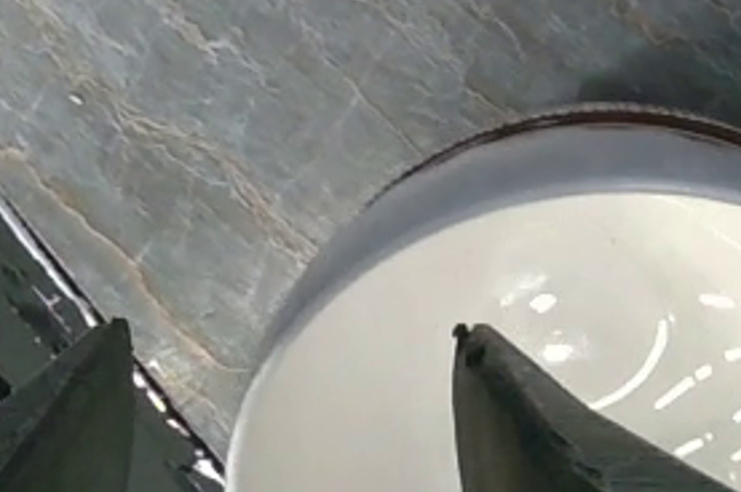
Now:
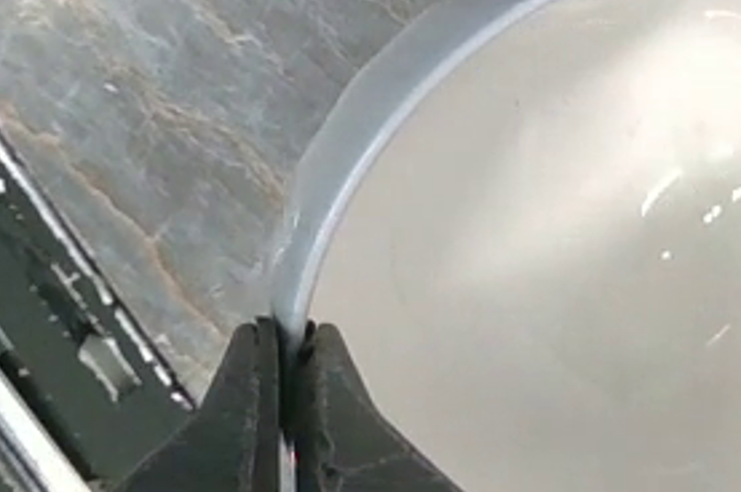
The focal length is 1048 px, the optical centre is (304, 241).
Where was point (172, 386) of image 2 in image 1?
[167, 412]
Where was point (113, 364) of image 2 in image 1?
hidden
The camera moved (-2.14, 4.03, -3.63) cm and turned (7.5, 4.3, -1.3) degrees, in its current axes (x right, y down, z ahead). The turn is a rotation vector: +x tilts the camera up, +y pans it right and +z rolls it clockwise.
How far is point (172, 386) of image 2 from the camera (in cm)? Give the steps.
Match in image 1: (167, 412)
Lens distortion: small
Without the rotation = (167, 412) rotated by (-7.5, -4.3, 1.3) degrees = (75, 556)
Parallax in y = 556 - 386 = 170 px
Pixels from centre = 556 - 241 = 315 px
Depth = (focal length · move down - pixels from centre · move ahead) / parallax = (1048 · 4.03 - 315 · (-3.63)) / 170 = (4223.44 - (-1143.45)) / 170 = 5366.89 / 170 = 31.6 cm
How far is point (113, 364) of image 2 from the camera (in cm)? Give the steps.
Match in image 1: hidden, so can't triangulate
Depth by eye ≈ 31.8 cm
